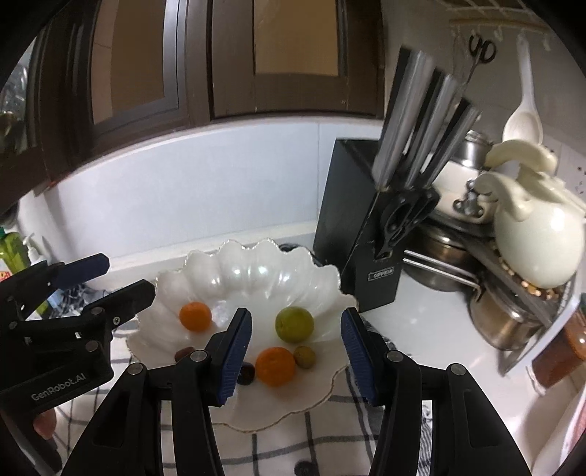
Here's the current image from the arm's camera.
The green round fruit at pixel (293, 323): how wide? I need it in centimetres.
Something like 4.7 centimetres.
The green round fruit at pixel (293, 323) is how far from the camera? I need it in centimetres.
The depth is 25.8 centimetres.
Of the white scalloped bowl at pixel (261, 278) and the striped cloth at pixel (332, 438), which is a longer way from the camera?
The white scalloped bowl, I'd say.
